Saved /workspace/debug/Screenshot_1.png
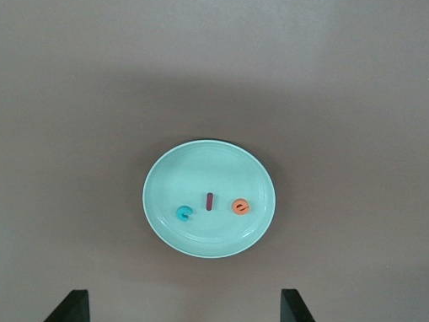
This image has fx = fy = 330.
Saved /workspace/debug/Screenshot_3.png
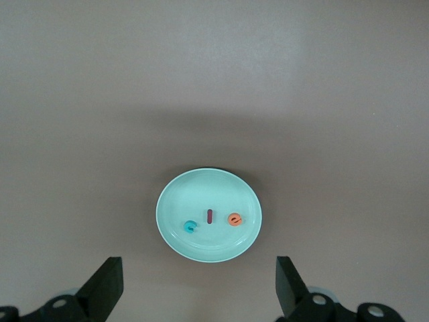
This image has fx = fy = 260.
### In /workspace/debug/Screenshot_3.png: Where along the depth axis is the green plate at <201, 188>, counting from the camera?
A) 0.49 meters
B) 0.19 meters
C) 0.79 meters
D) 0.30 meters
A)

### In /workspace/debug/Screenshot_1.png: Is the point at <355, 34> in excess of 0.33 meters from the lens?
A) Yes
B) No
A)

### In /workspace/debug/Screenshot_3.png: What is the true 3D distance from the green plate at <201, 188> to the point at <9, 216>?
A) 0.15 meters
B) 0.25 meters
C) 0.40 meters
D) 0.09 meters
C)

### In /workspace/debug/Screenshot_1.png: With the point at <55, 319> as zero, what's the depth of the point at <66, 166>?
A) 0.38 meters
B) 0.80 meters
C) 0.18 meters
A)

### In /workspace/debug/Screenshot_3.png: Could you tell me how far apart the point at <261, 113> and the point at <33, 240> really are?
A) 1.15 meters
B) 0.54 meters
B)

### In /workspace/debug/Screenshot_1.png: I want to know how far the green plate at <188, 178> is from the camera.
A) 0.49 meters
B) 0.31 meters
A)

